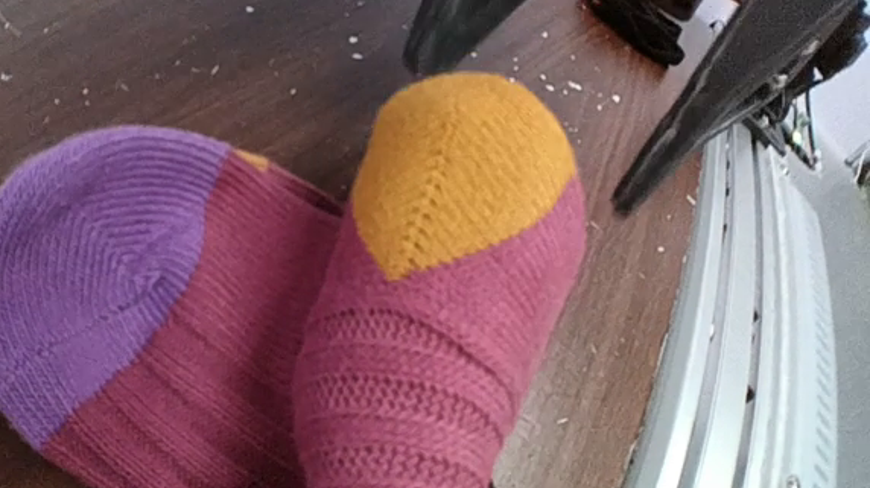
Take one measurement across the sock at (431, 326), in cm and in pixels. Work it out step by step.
Actual size ≈ 3.9 cm
Endpoints: (321, 289), (539, 363)
Size in pixels = √((539 - 321)² + (363 - 289)²) = 230 px
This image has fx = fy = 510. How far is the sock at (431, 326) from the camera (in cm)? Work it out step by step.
Distance = focal length × actual size / size in pixels = 510 × 3.9 / 230 = 8.6 cm
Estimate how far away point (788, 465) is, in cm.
15.4
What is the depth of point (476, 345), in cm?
7.4
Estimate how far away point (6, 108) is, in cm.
11.3
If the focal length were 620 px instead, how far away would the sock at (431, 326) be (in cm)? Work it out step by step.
Distance = focal length × actual size / size in pixels = 620 × 3.9 / 230 = 10.5 cm
